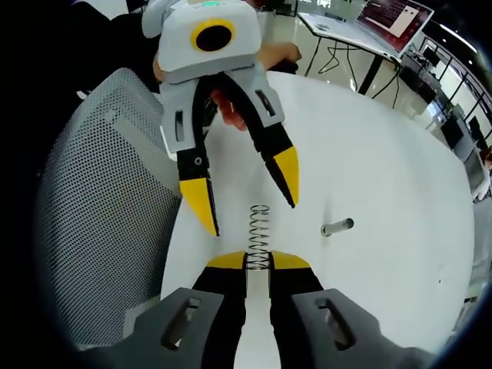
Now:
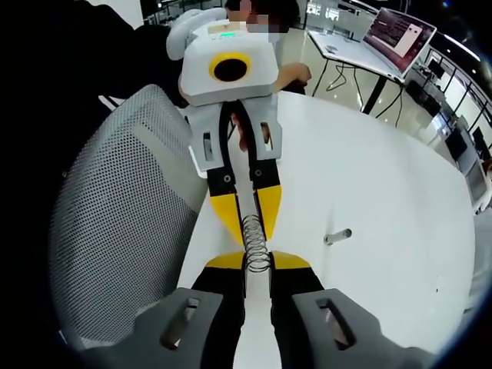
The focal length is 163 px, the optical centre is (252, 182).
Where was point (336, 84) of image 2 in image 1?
[328, 67]
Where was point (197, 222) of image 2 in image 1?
[181, 214]
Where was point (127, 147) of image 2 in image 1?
[100, 138]
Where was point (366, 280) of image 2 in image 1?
[367, 272]
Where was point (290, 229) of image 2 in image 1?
[284, 219]
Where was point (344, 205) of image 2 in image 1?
[343, 191]
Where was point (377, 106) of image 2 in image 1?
[370, 92]
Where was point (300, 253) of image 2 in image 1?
[295, 245]
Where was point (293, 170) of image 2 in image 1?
hidden
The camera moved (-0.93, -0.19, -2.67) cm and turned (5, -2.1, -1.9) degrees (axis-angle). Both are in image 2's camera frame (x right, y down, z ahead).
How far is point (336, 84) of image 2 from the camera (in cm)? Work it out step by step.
Match in image 1: (328, 67)
Lens distortion: too large to triangulate
Depth ≈ 154.6 cm
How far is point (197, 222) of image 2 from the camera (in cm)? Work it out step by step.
Match in image 1: (181, 214)
Lens distortion: too large to triangulate
Depth ≈ 23.1 cm
